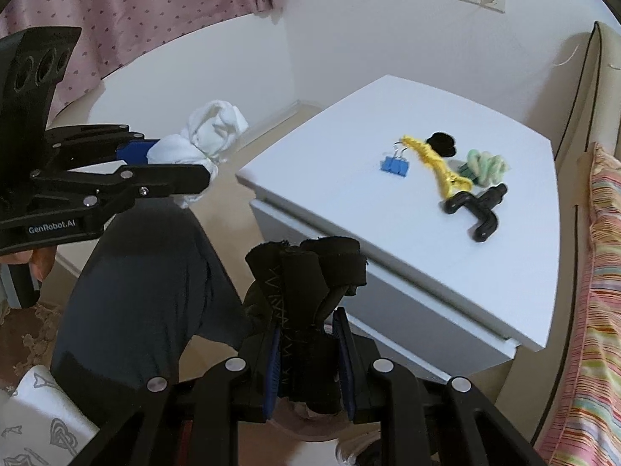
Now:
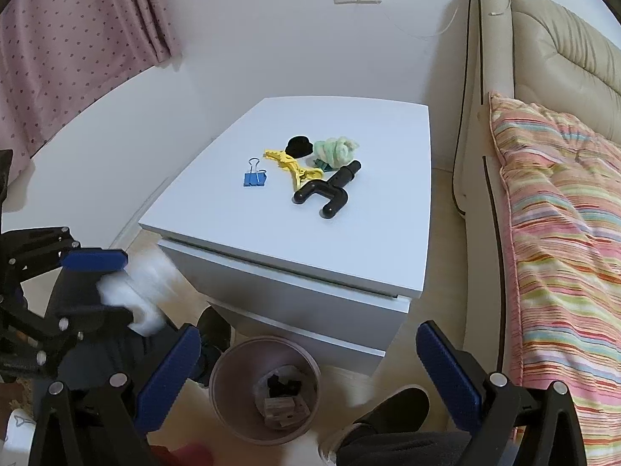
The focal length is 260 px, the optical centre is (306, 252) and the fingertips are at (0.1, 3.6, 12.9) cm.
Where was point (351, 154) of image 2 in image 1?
[501, 175]
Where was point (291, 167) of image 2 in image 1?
[438, 167]
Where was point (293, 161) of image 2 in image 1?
[440, 161]
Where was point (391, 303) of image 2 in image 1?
[500, 344]
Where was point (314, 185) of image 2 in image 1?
[467, 198]
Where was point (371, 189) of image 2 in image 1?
[514, 219]
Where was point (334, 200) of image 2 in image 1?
[487, 224]
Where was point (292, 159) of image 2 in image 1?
[438, 157]
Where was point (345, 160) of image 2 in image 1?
[496, 181]
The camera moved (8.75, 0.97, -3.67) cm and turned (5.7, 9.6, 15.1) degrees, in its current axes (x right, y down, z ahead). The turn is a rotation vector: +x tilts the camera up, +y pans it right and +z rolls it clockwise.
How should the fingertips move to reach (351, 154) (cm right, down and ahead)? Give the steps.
In image 1: (501, 175)
Lens distortion: too large to triangulate
Estimated depth ≈ 27.9 cm
Right of the camera ≈ 5.2 cm
Down from the camera ≈ -11.2 cm
Offset = (right, down, depth) - fingertips = (5.2, -11.2, 27.9) - (0.1, 3.6, 12.9) = (5.1, -14.8, 15.0) cm
Between the fingers? no
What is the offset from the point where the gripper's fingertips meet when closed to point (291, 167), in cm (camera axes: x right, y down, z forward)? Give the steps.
In image 1: (438, 167)
Lens distortion: too large to triangulate
Estimated depth ≈ 29.8 cm
Right of the camera ≈ -1.7 cm
Down from the camera ≈ -10.1 cm
Offset = (right, down, depth) - fingertips = (-1.7, -10.1, 29.8) - (0.1, 3.6, 12.9) = (-1.8, -13.7, 16.9) cm
Between the fingers? no
